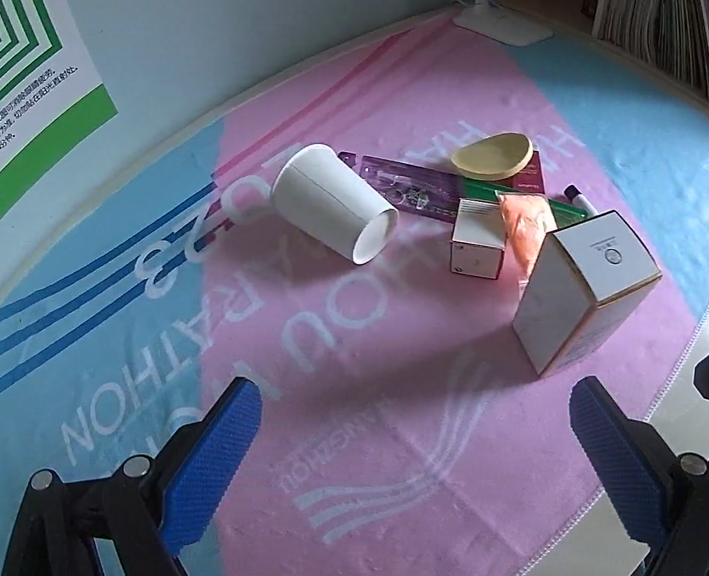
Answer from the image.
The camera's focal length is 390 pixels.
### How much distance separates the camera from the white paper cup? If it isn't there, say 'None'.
roughly 283 mm

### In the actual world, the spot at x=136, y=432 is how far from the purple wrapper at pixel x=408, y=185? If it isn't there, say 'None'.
roughly 319 mm

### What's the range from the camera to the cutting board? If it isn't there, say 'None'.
None

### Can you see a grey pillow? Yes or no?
no

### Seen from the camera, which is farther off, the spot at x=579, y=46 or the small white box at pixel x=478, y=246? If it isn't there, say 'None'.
the spot at x=579, y=46

